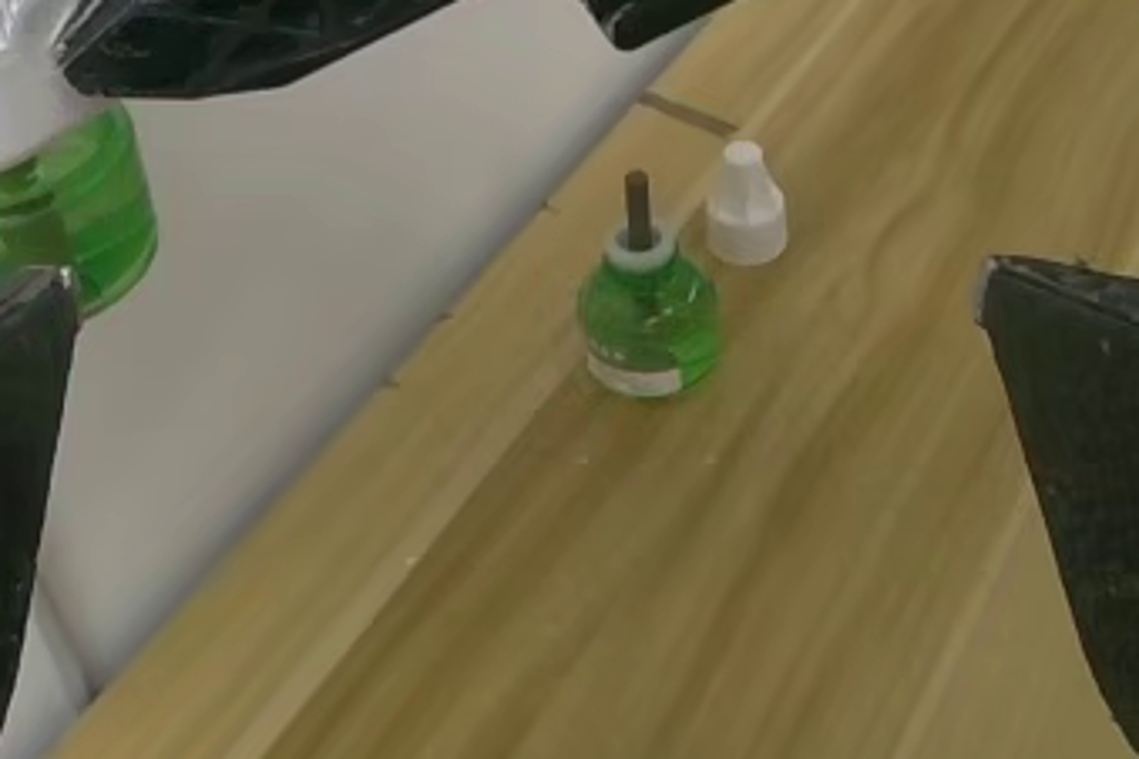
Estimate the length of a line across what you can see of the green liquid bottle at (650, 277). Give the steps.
True size ≈ 6.2 cm
Opposite edges: (650, 209), (650, 397)
Size in the image = 397 − 209 = 188 px
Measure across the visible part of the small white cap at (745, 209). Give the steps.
True size ≈ 4.4 cm
Opposite edges: (739, 142), (751, 265)
Size in the image = √((751 − 739)² + (265 − 142)²) = 124 px
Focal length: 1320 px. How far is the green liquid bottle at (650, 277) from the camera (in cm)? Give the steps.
Distance from the camera = focal length × true size / size in the image = 1320 × 6.2 / 188 = 43.5 cm
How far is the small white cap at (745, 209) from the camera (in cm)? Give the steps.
Distance from the camera = focal length × true size / size in the image = 1320 × 4.4 / 124 = 46.8 cm
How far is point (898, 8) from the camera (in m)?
0.540
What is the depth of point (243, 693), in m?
0.384
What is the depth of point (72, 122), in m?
0.192
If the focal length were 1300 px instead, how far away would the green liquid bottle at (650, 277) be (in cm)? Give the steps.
Distance from the camera = focal length × true size / size in the image = 1300 × 6.2 / 188 = 42.9 cm
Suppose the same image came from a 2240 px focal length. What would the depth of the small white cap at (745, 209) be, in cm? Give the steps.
Distance from the camera = focal length × true size / size in the image = 2240 × 4.4 / 124 = 79.5 cm
